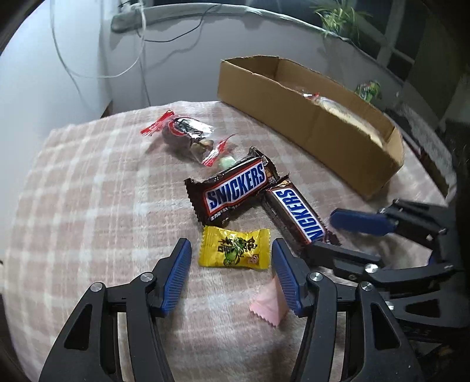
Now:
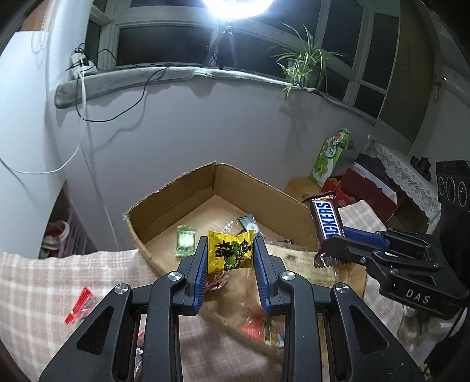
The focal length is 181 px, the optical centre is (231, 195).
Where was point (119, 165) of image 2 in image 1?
[171, 82]
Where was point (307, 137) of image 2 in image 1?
[341, 80]
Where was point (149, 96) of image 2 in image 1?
[205, 25]
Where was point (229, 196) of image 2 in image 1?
[288, 83]
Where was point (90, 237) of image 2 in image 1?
hidden
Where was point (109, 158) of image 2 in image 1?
[161, 76]
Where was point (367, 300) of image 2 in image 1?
[403, 182]
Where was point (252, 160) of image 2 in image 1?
hidden
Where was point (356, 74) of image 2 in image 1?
[388, 42]
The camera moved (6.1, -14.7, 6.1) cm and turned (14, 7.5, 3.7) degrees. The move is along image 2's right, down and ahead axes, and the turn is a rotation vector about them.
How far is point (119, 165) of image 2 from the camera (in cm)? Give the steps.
Same point in image 1: (171, 82)
Lens distortion: too large to triangulate
Depth by eye ≈ 50.1 cm
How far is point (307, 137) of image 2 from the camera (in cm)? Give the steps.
Same point in image 1: (341, 80)
Lens distortion: too large to triangulate
Depth by eye ≈ 72.7 cm
